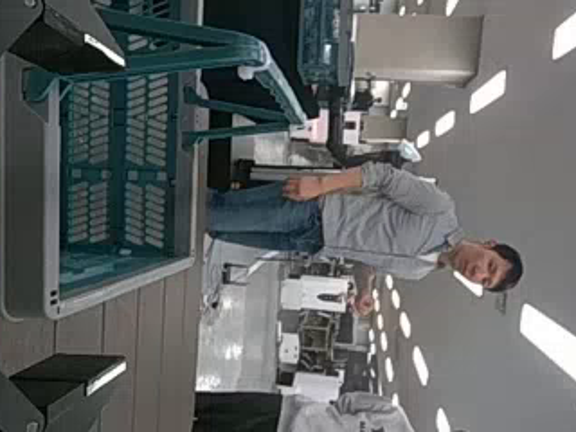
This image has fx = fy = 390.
<question>handle visible? Return a boolean.</question>
<answer>true</answer>
<question>Find a crate and give the pixel. If it isn't there, say 'absent'.</question>
<answer>[110, 162]</answer>
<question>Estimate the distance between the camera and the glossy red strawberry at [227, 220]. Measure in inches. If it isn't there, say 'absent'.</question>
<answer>absent</answer>
